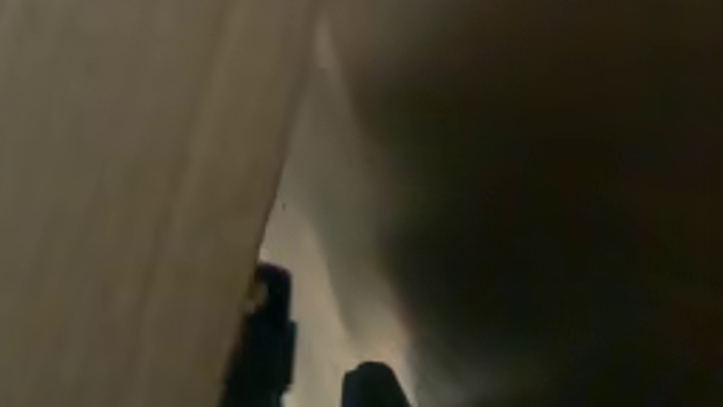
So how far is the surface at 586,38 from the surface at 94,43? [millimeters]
Somewhere around 78 millimeters.
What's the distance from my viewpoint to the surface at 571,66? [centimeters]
It's 14.8 centimeters away.
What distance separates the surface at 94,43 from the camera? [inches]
Roughly 3.7 inches.
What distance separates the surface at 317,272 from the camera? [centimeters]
Maybe 38.3 centimeters.
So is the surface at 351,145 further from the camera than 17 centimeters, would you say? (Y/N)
Y
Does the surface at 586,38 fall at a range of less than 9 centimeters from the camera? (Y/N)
N
